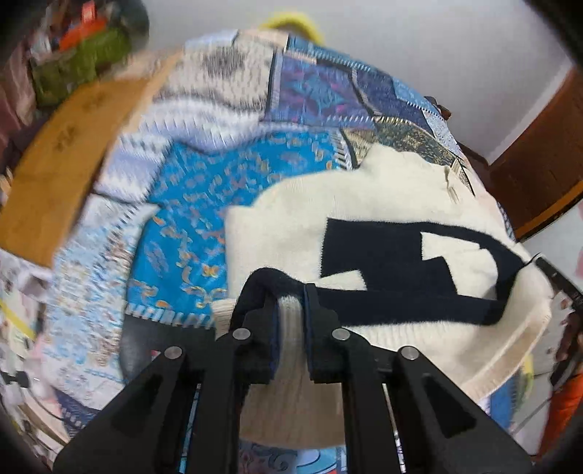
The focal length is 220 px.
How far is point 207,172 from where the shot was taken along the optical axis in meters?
0.287

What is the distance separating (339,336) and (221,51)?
56.4 cm

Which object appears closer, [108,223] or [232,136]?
[108,223]

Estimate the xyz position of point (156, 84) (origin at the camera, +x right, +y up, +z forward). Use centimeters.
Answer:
(-28.6, 31.4, 32.4)

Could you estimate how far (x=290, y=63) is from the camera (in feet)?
1.306

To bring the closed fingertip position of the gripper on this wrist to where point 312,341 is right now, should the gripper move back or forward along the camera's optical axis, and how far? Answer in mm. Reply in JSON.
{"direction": "back", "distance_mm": 52}

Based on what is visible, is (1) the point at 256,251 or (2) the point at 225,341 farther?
(1) the point at 256,251

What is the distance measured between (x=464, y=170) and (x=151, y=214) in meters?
0.487

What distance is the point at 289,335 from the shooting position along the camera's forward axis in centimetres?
10.4

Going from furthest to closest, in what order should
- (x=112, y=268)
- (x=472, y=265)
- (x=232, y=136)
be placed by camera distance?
(x=232, y=136)
(x=472, y=265)
(x=112, y=268)

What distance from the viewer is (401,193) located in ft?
0.695

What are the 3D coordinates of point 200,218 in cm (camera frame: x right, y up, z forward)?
(-9.7, 1.8, 22.1)

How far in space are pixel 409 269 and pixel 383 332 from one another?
0.227 feet

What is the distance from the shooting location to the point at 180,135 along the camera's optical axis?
0.283 meters

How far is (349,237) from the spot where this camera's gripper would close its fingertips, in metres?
0.082

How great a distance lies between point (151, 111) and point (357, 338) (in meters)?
0.423

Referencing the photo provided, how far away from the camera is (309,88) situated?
383 millimetres

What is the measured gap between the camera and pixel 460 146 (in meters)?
1.531

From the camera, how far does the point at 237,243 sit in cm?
17.2

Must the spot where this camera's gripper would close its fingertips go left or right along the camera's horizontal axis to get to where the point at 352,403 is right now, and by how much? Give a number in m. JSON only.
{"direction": "right", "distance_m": 0.017}

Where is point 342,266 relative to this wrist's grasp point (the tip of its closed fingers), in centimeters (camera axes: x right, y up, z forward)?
(4.0, 0.9, 4.6)

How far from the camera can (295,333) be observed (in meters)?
0.104

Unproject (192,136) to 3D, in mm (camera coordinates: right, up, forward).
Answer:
(-154, 150, 295)

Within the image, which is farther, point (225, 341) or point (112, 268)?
point (112, 268)

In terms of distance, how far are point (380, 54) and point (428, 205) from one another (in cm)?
136.0

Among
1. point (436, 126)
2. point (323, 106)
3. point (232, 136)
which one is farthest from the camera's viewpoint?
point (436, 126)

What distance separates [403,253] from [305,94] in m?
0.352
